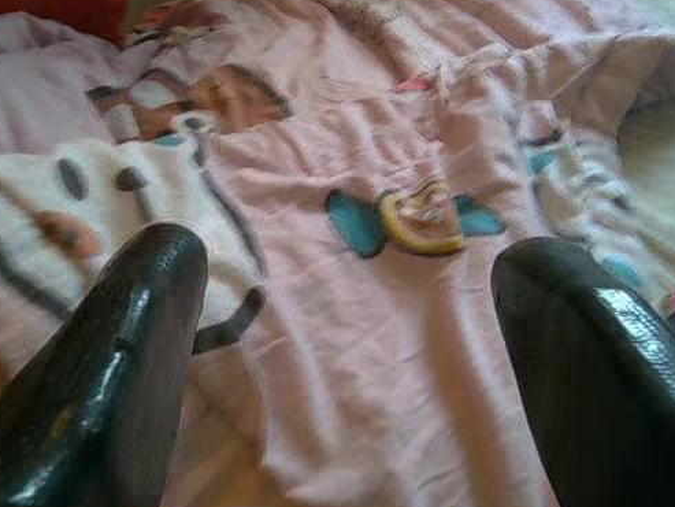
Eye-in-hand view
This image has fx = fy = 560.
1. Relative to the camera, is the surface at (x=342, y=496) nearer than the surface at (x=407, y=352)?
yes
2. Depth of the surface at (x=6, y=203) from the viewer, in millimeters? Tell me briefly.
Estimated at 237 mm.
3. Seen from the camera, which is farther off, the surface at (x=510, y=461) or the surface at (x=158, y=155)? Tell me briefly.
The surface at (x=158, y=155), it's more distant.
